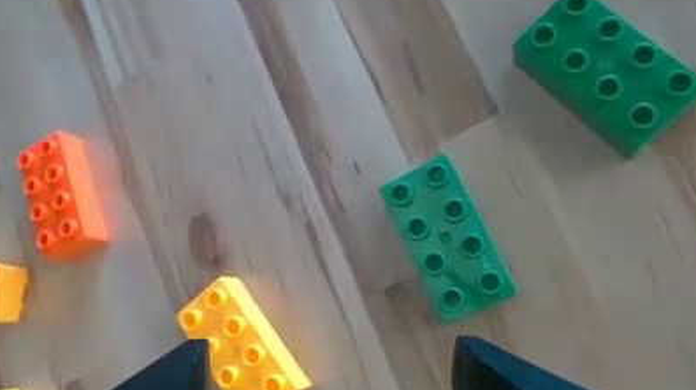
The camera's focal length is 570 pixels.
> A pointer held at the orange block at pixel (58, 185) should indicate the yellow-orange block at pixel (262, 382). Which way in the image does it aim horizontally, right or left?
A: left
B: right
B
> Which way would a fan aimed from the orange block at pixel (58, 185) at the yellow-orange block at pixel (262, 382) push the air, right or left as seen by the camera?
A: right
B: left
A
